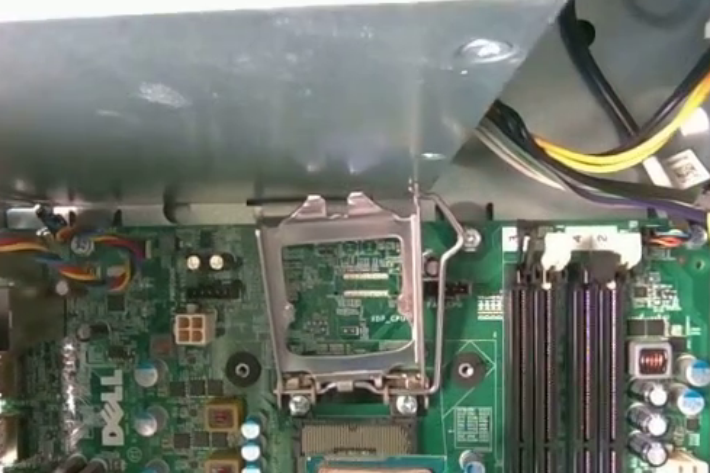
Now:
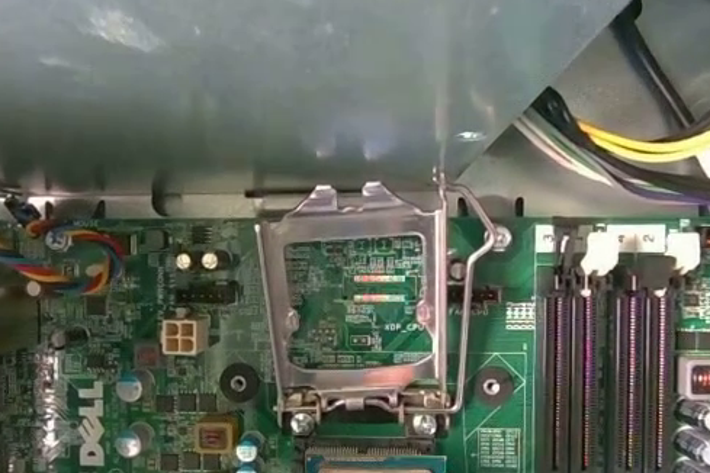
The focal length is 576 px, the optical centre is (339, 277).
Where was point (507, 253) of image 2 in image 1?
[478, 252]
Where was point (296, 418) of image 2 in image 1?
[294, 400]
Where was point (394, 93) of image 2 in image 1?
[361, 129]
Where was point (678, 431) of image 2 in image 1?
[631, 407]
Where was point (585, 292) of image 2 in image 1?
[546, 285]
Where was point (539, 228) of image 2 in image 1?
[505, 230]
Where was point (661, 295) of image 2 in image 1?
[612, 287]
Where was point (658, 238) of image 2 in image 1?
[610, 238]
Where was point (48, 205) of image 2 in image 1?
[71, 214]
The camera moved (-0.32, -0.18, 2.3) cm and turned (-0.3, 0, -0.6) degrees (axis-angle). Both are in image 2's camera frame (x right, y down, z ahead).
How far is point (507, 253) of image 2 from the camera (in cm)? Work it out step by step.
Same point in image 1: (478, 252)
Lens distortion: small
Without the rotation = (478, 252) rotated by (0.3, 0, 0.6) degrees = (478, 250)
Shift in x = 478 - 507 = -29 px
Pixels from centre = 478 - 339 = 139 px
Depth = (focal length × move right - pixels from centre × move ahead) / shift = (576 × (-0.32) - 139 × 2.3) / (-29) = (-184.32 - 319.7) / (-29) = -504.02 / (-29) = 17.4 cm
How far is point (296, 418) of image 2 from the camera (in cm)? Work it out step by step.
Same point in image 1: (294, 400)
Lens distortion: small
Without the rotation = (294, 400) rotated by (0.3, 0, 0.6) degrees = (293, 396)
Shift in y = 396 - 418 = -22 px
Pixels from centre = 396 - 277 = 119 px
Depth = (focal length × move down - pixels from centre × move ahead) / shift = (576 × (-0.18) - 119 × 2.3) / (-22) = (-103.68 - 273.7) / (-22) = -377.38 / (-22) = 17.2 cm
